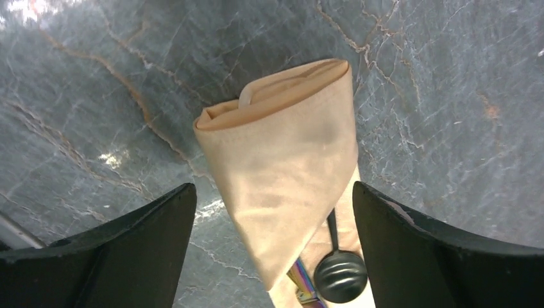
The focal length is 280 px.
1. Is the black spoon seen at 340,276 positioned less than 10 in from the arm's fingertips? (Y/N)
Y.
